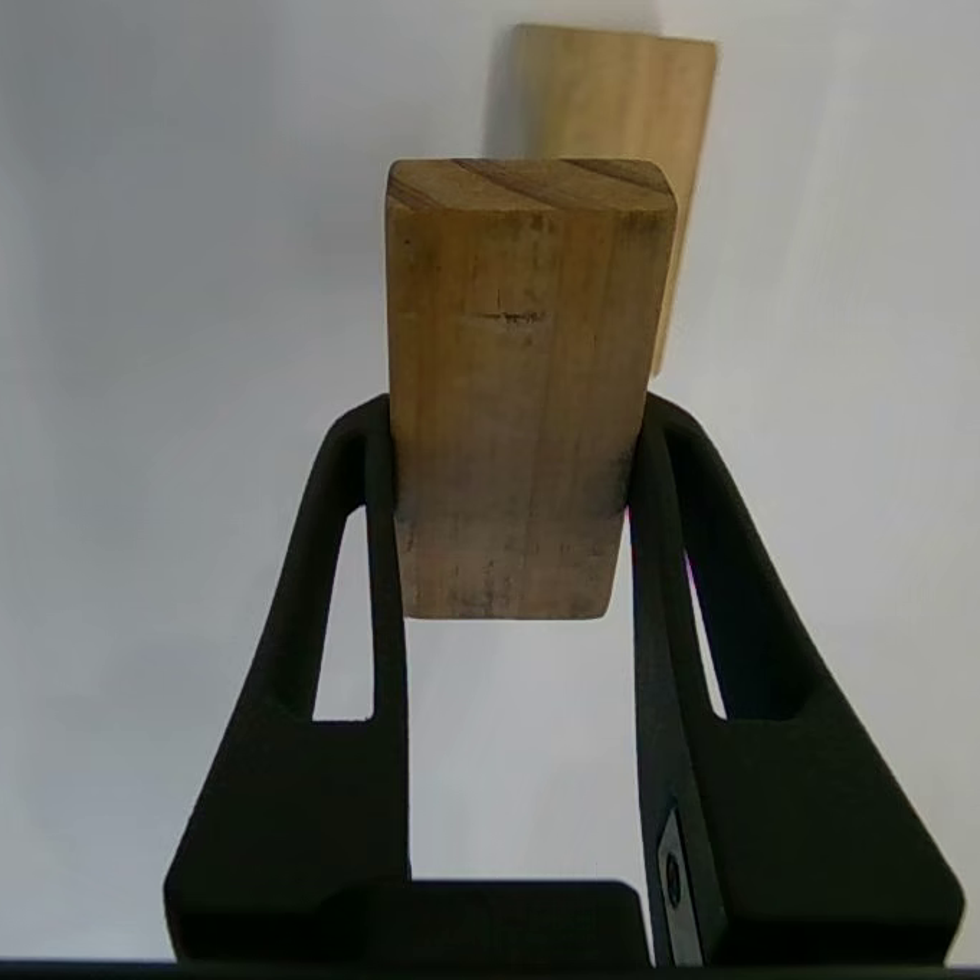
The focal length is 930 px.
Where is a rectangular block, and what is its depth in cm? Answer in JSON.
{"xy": [515, 374], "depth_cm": 11.6}
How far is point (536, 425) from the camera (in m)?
0.120
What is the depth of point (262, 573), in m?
0.259
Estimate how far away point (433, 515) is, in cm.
12.9
